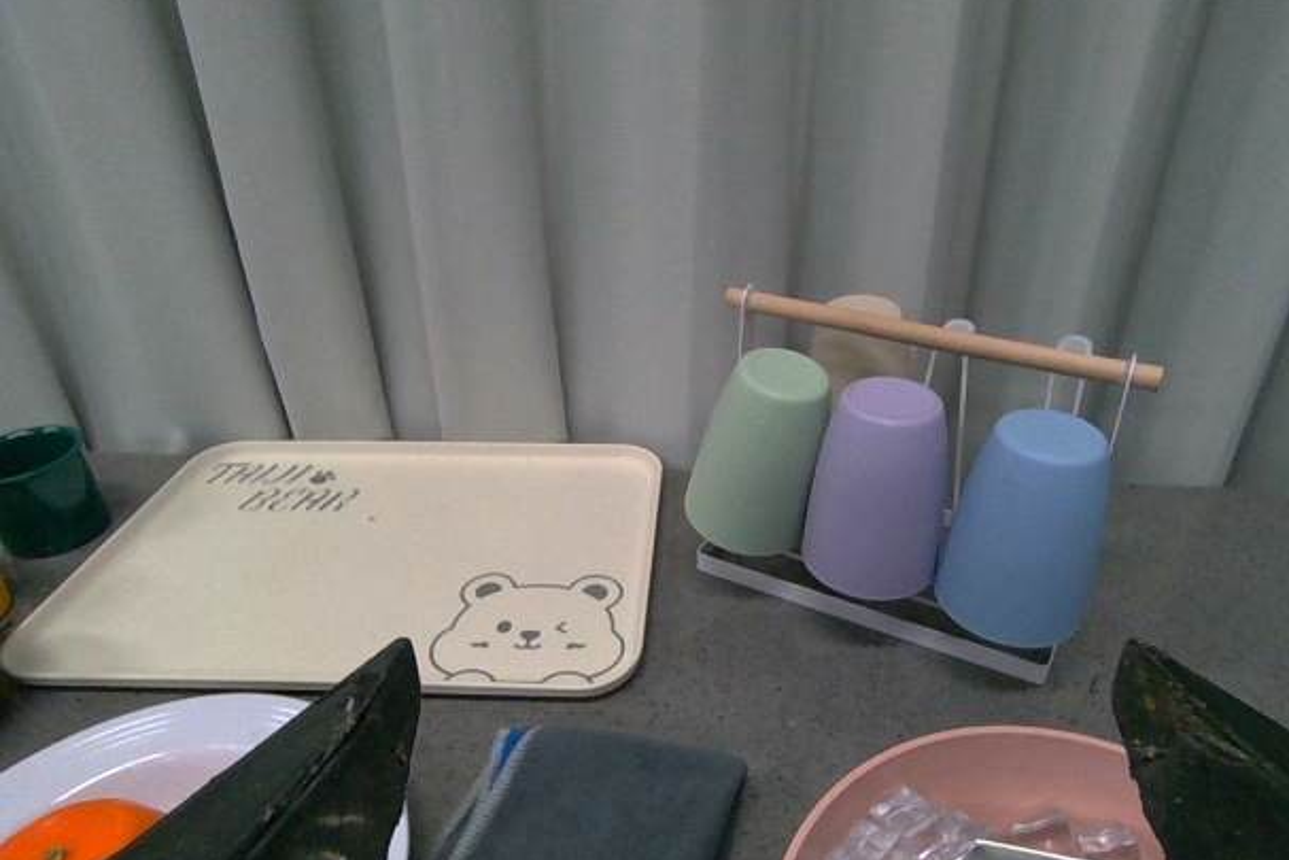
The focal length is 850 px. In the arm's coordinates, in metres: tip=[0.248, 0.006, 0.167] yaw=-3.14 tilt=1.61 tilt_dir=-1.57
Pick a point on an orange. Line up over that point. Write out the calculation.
Orange: pixel (81, 833)
Where the gripper would land: below the image
Error right in the image ≈ -0.254 m
Error up in the image ≈ 0.149 m
Image right, in the arm's axes = (cos(yaw), sin(yaw)) = (cos(-3.14), sin(-3.14)) = (-1.000, -0.002)
Image up, in the arm's axes = (-sin(yaw), cos(yaw)) = (0.002, -1.000)
Move = error right * image right + error up * image up = -0.254 * (-1.000, -0.002) + 0.149 * (0.002, -1.000) = (0.254, -0.148) m
Goal = tip + move = (0.248, 0.006) + (0.254, -0.148) = (0.502, -0.142) m
Distance to move = sqrt(0.254^2 + (-0.148)^2) = 0.294 m
Lined up before the move (within 0.02 m)? 0.294 >= 0.02, so no
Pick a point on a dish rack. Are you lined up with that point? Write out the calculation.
Dish rack: pixel (918, 618)
Where the gripper would land: below the image
Error right in the image ≈ 0.124 m
Error up in the image ≈ 0.322 m
Image right, in the arm's axes = (cos(yaw), sin(yaw)) = (cos(-3.14), sin(-3.14)) = (-1.000, -0.002)
Image up, in the arm's axes = (-sin(yaw), cos(yaw)) = (0.002, -1.000)
Move = error right * image right + error up * image up = 0.124 * (-1.000, -0.002) + 0.322 * (0.002, -1.000) = (-0.123, -0.322) m
Goal = tip + move = (0.248, 0.006) + (-0.123, -0.322) = (0.125, -0.316) m
Distance to move = sqrt((-0.123)^2 + (-0.322)^2) = 0.345 m
Lined up (within 0.02 m)? 0.345 >= 0.02, so no
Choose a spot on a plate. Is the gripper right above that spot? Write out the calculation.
Plate: pixel (153, 757)
Where the gripper would land: below the image
Error right in the image ≈ -0.278 m
Error up in the image ≈ 0.223 m
Image right, in the arm's axes = (cos(yaw), sin(yaw)) = (cos(-3.14), sin(-3.14)) = (-1.000, -0.002)
Image up, in the arm's axes = (-sin(yaw), cos(yaw)) = (0.002, -1.000)
Move = error right * image right + error up * image up = -0.278 * (-1.000, -0.002) + 0.223 * (0.002, -1.000) = (0.278, -0.222) m
Goal = tip + move = (0.248, 0.006) + (0.278, -0.222) = (0.526, -0.216) m
Distance to move = sqrt(0.278^2 + (-0.222)^2) = 0.356 m
Lined up (within 0.02 m)? 0.356 >= 0.02, so no
